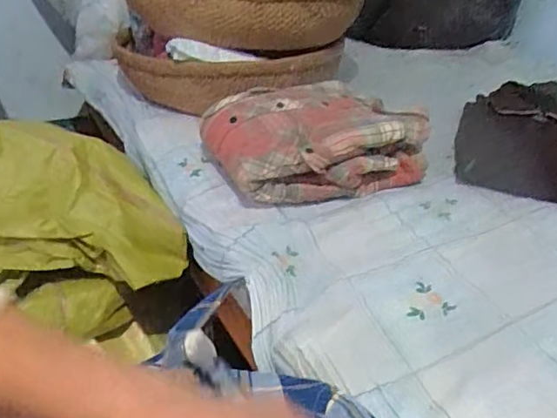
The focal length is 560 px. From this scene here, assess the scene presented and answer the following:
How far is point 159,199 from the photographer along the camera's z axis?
86.3cm

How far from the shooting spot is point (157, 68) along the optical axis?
3.300 ft

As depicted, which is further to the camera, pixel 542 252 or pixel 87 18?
pixel 87 18

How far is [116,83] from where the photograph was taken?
47.59 inches

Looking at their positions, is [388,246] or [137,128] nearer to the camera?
[388,246]

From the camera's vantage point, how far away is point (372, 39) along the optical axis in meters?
1.532

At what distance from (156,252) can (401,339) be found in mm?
415

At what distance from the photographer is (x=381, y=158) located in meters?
0.794

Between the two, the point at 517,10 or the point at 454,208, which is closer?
the point at 454,208

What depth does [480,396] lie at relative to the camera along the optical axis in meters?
0.507

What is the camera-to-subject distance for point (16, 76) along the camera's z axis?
54.93 inches

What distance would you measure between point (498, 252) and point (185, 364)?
45.1 centimetres

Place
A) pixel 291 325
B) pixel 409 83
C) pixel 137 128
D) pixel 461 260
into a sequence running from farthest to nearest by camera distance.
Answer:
pixel 409 83, pixel 137 128, pixel 461 260, pixel 291 325

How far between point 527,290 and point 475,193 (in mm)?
206

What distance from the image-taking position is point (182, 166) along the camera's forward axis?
34.65 inches

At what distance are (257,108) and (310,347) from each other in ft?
1.270

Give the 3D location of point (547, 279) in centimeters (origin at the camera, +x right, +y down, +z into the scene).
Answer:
(31.4, 8.2, 63.9)

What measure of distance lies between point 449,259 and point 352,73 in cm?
67.4

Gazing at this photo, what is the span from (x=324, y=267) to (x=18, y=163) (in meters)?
0.504

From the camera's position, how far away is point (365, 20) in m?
1.494

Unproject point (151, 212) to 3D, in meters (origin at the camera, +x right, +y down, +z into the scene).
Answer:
(-0.188, 0.006, 0.831)

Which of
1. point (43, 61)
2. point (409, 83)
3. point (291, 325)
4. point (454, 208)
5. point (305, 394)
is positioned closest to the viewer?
point (305, 394)

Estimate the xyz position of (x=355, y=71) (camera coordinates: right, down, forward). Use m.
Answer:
(0.174, -0.310, 1.252)
